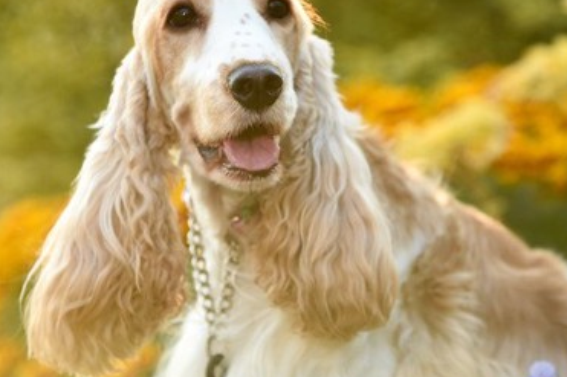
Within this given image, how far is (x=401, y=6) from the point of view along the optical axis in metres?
7.36

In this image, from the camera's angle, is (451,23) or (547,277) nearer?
(547,277)

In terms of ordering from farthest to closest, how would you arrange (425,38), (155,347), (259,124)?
(425,38), (155,347), (259,124)

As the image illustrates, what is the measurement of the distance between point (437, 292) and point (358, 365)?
0.29 meters

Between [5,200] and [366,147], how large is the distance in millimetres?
3774

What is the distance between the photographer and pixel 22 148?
6810 millimetres

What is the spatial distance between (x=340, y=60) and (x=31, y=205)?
6.58ft

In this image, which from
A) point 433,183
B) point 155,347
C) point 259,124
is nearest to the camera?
point 259,124

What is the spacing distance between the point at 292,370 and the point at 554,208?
2.45m

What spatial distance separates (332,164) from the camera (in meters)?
3.23

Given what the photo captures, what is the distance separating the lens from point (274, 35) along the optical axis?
122 inches

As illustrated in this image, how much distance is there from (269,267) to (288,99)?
0.49 meters

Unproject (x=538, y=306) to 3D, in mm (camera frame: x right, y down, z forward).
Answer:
(706, 326, 3563)

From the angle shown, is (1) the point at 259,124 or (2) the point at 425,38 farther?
(2) the point at 425,38

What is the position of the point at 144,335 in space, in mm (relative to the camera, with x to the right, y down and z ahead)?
(-360, 380, 3340)

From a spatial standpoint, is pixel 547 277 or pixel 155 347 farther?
pixel 155 347

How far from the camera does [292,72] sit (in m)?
3.20

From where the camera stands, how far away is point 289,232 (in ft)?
10.6

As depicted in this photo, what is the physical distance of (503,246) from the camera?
11.8ft

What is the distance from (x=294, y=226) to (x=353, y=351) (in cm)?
36

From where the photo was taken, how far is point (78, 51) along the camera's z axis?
6.61 metres

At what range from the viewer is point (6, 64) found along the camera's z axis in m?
6.93

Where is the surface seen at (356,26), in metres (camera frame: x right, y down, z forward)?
(0.41, -0.91, 7.18)
